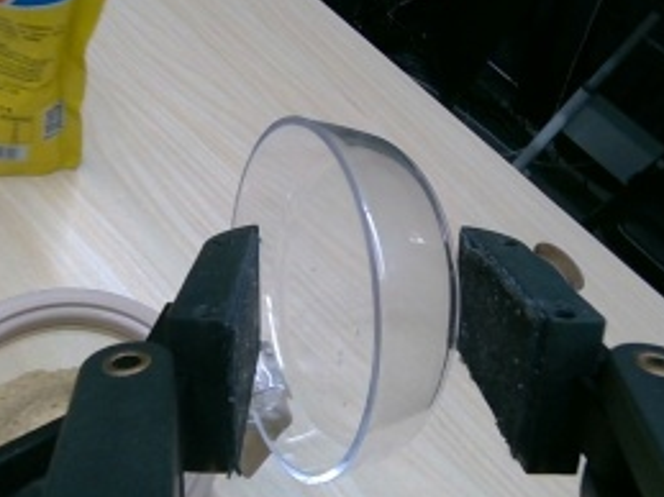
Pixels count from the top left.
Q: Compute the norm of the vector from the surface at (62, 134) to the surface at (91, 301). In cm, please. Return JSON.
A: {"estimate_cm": 15.5}
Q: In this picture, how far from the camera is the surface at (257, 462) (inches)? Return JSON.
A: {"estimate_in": 8.3}
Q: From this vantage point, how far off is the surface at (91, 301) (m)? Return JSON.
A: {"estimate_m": 0.162}
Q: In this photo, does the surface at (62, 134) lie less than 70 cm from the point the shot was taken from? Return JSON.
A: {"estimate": true}
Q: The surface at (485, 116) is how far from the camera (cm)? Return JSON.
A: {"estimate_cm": 202.5}
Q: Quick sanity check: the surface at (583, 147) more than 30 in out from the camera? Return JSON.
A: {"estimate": true}
